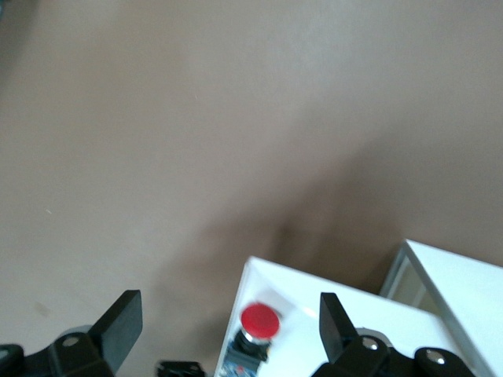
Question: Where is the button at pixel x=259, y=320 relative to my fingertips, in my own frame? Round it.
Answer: right: 2 cm, down: 7 cm and forward: 10 cm

